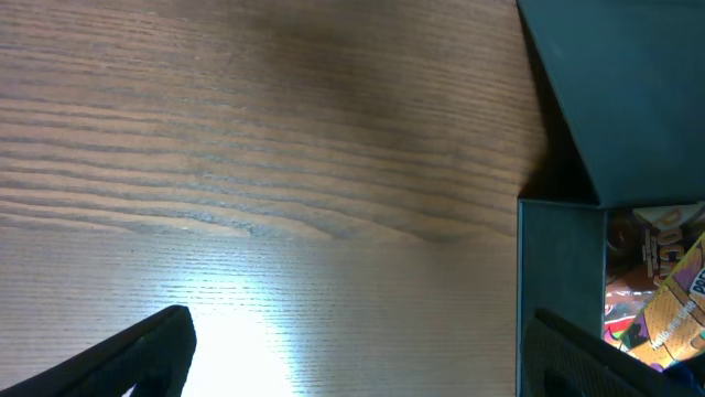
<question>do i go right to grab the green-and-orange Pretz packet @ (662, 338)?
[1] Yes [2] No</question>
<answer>[1] Yes</answer>
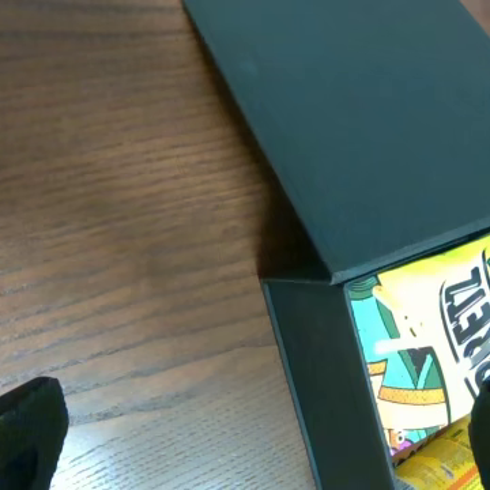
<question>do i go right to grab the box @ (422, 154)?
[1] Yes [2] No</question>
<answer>[1] Yes</answer>
